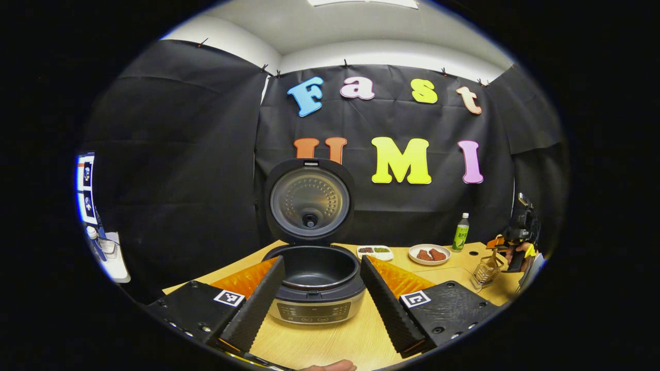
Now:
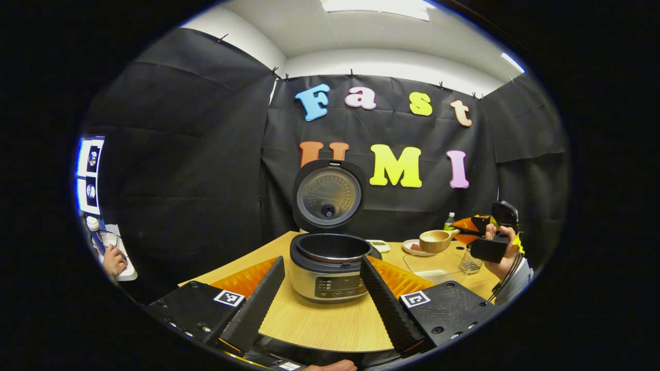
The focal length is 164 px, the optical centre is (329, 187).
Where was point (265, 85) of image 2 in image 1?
[255, 84]
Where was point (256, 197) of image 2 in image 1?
[252, 200]
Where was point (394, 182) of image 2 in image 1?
[399, 179]
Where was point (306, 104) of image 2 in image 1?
[299, 99]
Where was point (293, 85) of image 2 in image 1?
[285, 81]
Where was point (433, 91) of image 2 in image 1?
[436, 77]
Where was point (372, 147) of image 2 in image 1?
[373, 141]
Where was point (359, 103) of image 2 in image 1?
[355, 93]
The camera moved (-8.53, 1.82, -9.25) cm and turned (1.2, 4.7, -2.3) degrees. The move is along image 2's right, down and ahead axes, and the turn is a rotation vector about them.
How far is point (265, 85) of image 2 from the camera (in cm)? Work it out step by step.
Same point in image 1: (255, 84)
Lens distortion: too large to triangulate
Depth: about 92.7 cm
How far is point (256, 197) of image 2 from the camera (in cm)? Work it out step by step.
Same point in image 1: (252, 200)
Lens distortion: too large to triangulate
Depth: about 99.5 cm
